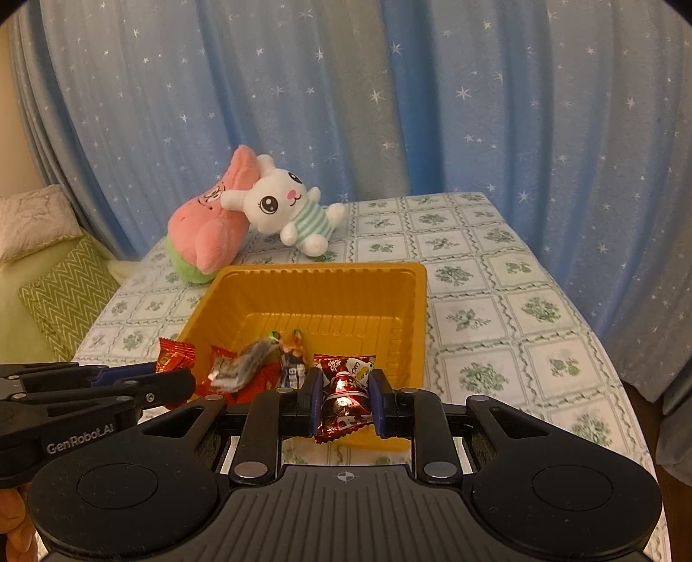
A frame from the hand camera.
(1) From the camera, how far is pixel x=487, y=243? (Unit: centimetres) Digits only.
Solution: 48.1
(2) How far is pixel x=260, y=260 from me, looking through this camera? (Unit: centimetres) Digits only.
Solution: 55.5
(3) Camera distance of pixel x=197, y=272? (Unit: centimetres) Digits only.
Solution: 48.6
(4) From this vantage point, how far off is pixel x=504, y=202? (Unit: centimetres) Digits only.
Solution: 67.4
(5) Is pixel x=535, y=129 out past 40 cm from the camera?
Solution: yes
